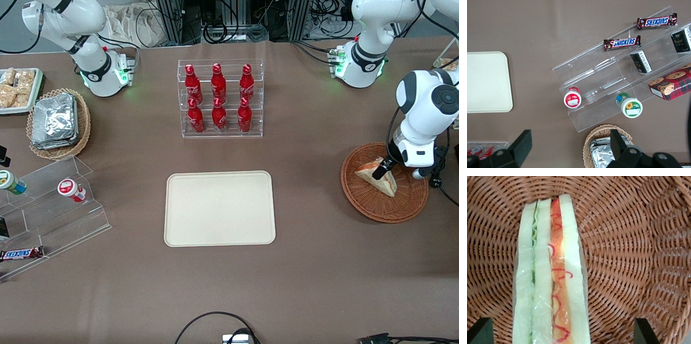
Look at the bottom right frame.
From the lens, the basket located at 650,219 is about ten inches away.
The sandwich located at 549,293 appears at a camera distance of seven inches.
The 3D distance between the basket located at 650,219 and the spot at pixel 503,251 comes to six inches.
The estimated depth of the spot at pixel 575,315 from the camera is six inches.
